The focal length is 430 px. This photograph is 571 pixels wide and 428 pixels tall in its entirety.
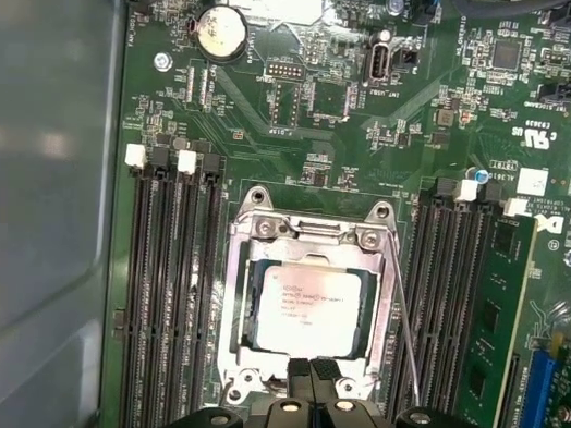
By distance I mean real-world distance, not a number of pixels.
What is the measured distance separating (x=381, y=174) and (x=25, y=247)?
0.460 feet

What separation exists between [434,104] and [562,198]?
7.5 centimetres

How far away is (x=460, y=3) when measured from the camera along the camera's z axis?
6.52 inches

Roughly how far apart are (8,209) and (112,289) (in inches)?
3.33

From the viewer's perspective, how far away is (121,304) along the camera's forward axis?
19.6cm

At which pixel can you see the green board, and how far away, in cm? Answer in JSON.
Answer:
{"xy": [298, 98], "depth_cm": 18.8}

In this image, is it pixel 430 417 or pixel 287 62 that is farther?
pixel 287 62

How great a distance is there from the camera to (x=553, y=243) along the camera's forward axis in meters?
0.200

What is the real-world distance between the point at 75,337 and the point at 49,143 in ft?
0.277

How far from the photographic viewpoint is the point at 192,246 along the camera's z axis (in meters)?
0.193

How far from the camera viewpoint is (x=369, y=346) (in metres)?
0.201

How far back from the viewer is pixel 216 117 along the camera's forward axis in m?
0.188

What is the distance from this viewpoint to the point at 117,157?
0.615 feet

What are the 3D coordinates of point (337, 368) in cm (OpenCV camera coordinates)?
(1.7, 5.1, 14.3)

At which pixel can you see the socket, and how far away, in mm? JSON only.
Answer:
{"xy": [233, 304], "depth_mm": 197}

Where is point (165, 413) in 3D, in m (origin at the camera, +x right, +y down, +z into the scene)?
(-0.057, 0.094, 0.203)

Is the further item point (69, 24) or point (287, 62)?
point (287, 62)

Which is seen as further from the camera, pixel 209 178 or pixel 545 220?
pixel 545 220

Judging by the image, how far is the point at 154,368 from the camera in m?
0.200

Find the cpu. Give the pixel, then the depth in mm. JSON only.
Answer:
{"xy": [306, 294], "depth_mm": 191}
